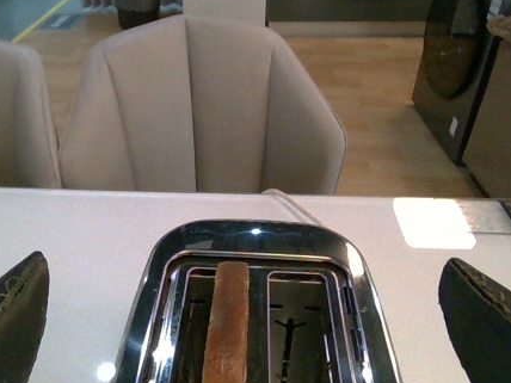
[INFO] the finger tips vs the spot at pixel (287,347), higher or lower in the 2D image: higher
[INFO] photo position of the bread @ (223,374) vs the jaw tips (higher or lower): lower
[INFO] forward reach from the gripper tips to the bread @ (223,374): 5cm
